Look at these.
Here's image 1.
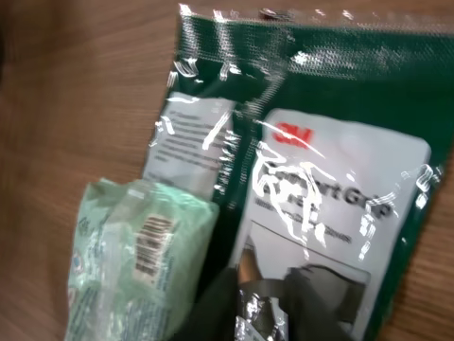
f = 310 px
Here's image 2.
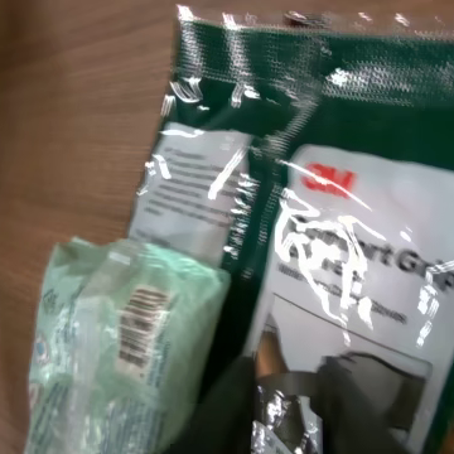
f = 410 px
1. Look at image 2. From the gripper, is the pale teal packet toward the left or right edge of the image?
Left
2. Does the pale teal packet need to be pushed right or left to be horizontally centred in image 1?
Right
